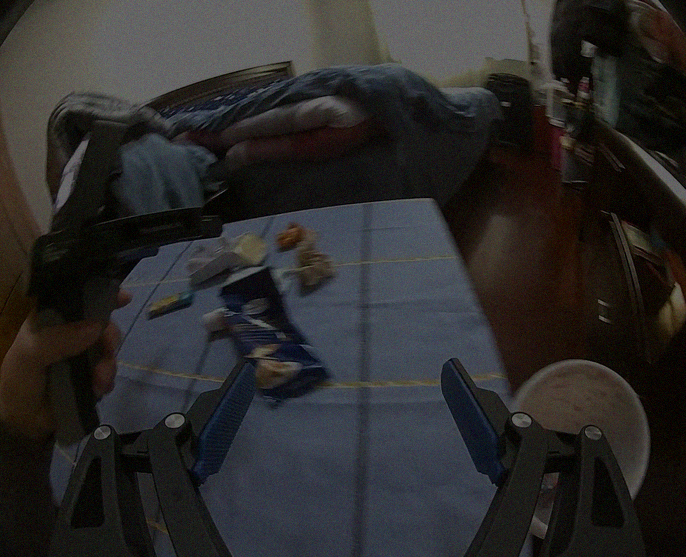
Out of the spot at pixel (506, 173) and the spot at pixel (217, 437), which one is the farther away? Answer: the spot at pixel (506, 173)
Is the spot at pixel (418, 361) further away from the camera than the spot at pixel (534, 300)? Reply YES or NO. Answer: NO
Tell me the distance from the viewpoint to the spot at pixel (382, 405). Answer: 0.192 meters
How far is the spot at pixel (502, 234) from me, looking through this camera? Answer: 1.173 meters
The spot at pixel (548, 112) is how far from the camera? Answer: 1.483 meters
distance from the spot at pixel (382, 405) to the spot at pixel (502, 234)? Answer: 1.260 meters
